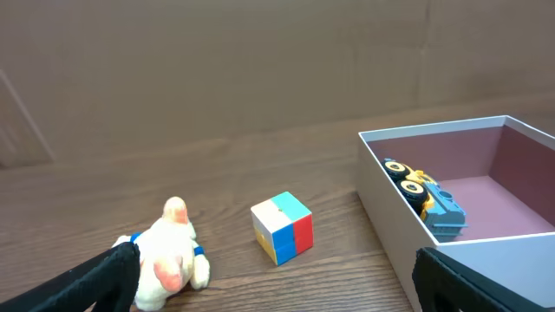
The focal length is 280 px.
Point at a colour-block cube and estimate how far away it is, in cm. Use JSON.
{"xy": [282, 217], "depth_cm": 29.1}
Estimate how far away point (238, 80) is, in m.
0.557
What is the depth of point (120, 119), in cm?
56.3
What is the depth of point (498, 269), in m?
0.199
